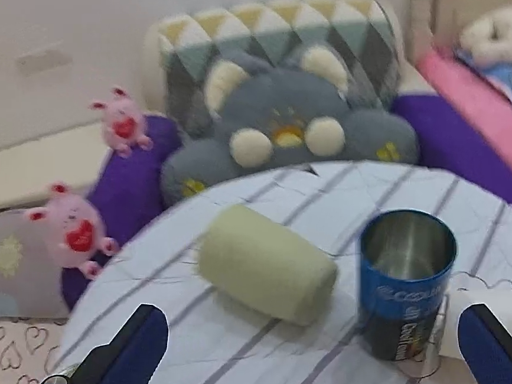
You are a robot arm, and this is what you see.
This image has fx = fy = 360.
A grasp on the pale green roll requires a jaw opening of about 0.073 meters.
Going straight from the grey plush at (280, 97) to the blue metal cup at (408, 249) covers 0.680 meters.
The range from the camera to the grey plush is 0.847 meters.
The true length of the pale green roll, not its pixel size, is 0.115 meters.
